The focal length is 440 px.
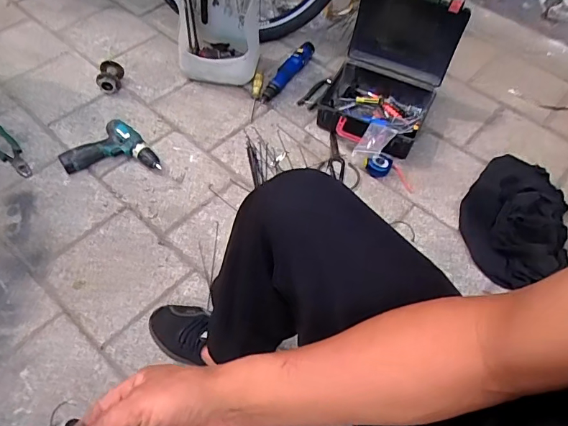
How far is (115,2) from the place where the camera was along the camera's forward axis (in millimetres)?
1426

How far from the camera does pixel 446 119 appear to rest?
1.27 meters

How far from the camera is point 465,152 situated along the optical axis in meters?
1.23

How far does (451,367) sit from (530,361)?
0.06 metres

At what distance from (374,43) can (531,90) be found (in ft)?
1.77

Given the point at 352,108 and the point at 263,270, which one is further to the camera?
the point at 352,108

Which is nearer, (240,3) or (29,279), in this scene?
(29,279)

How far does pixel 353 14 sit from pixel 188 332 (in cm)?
113.9

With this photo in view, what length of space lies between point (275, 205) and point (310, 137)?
2.426 feet

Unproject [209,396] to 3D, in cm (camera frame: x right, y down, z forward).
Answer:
(-6.5, 15.9, 38.6)

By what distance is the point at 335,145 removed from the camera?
1207mm

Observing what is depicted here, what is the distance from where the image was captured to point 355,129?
1162 millimetres

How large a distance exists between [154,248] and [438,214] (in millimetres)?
694

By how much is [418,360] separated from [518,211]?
797 mm

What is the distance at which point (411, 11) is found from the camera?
111.0cm

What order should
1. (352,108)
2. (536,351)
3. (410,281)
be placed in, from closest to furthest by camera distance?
1. (536,351)
2. (410,281)
3. (352,108)

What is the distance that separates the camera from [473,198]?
108.0 cm

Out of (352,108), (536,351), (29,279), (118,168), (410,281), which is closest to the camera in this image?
(536,351)

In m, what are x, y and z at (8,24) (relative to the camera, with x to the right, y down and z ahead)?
(-0.850, -0.584, 1.362)

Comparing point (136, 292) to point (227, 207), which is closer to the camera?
point (136, 292)

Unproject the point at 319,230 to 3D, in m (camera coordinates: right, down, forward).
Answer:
(0.041, 0.020, 0.512)

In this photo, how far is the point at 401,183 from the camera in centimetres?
115.1

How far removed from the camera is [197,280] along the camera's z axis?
3.196ft
